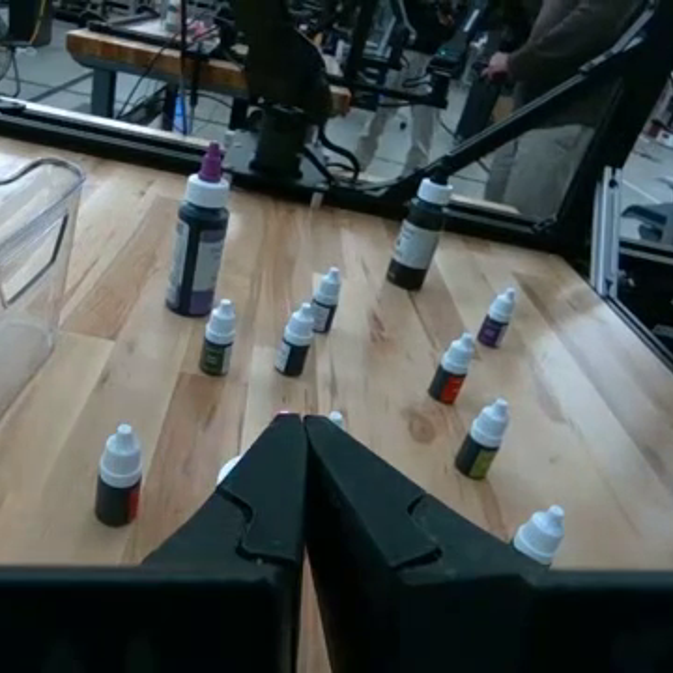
Prompt: Would a small rightward step of the gripper, as seen by the wrist camera, shrink its side-to-side gap to the small bottle at (x=481, y=445)?
Response: yes

Prompt: If the gripper must move away from the white cap at (x=124, y=449), should it shift right or left in this view?
Response: right

Prompt: To slide the white cap at (x=124, y=449) toward the small bottle at (x=481, y=445), which way should I push it, left or right, from the camera's view?
Response: right

